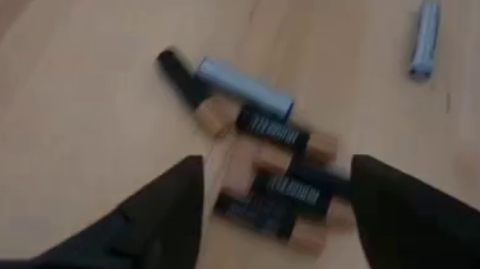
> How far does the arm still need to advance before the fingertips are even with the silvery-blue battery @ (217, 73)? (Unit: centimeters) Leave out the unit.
7.0
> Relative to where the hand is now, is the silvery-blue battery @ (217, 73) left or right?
left
